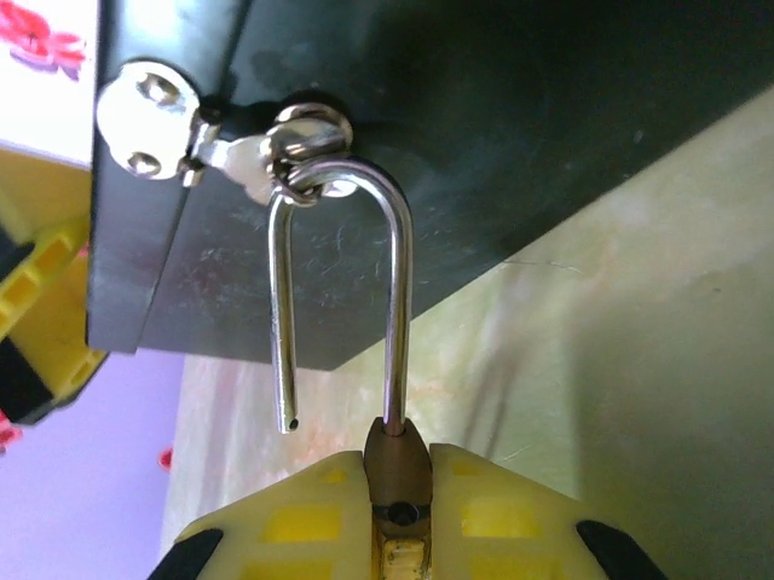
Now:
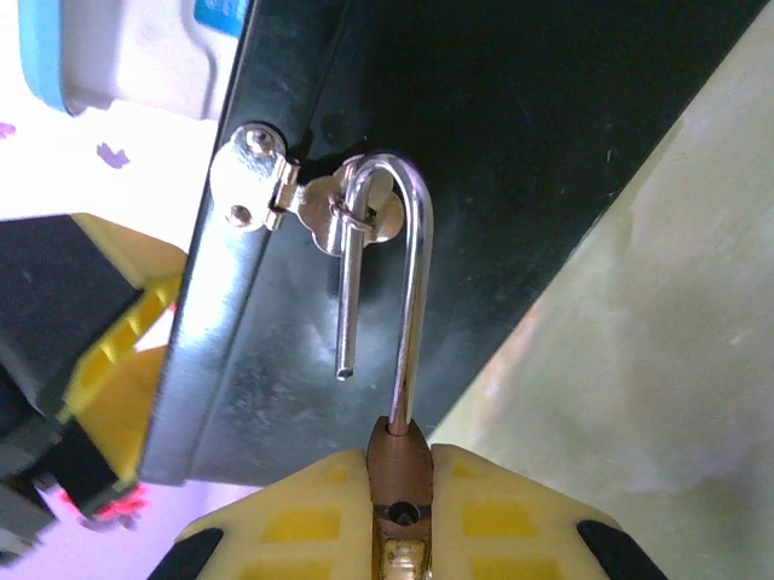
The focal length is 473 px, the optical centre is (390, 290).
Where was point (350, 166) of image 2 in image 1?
moved
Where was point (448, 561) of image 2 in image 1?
on the gripper
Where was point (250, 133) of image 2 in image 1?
moved
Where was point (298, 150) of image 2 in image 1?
moved
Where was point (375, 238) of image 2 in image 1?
moved
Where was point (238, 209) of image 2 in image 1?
moved
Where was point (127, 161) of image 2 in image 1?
out of view
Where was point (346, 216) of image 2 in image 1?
moved
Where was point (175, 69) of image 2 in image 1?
out of view
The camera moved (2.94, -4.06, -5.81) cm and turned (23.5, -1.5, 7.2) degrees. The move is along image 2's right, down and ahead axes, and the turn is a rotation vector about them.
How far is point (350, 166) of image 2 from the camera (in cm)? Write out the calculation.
Match in image 1: it moved, so can't triangulate
Depth ~ 8.3 cm
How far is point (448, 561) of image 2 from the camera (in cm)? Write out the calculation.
Match in image 1: it moves with the camera, so can't triangulate
Depth ~ 5.8 cm
